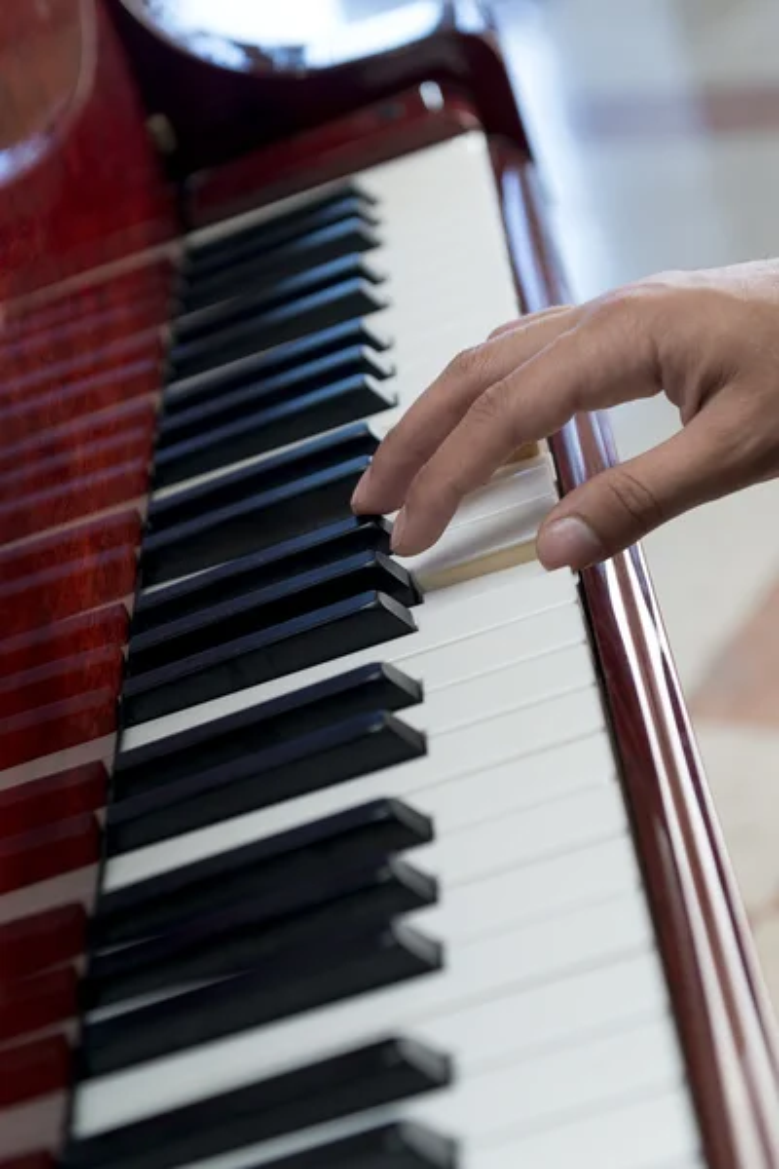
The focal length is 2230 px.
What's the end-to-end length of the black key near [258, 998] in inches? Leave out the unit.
3.5
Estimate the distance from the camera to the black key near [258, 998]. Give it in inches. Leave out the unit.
21.0
